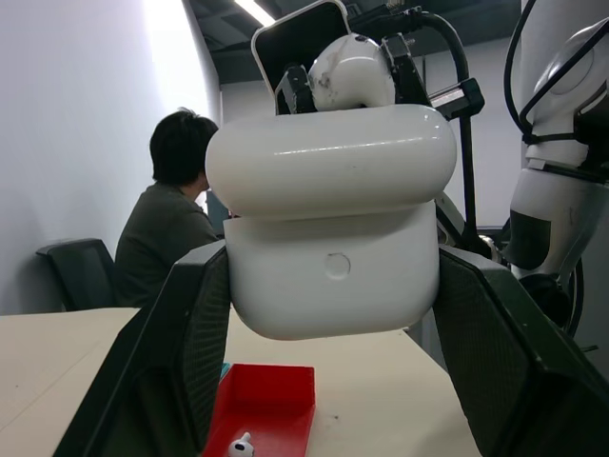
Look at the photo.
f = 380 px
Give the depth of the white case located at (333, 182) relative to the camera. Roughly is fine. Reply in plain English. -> The white case located at (333, 182) has a depth from the camera of 8 centimetres.
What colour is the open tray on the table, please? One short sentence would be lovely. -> The open tray is red.
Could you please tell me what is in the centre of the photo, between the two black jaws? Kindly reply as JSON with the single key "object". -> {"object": "white earbud case"}
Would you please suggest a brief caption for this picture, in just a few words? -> Gripper holding an earbud case above a table
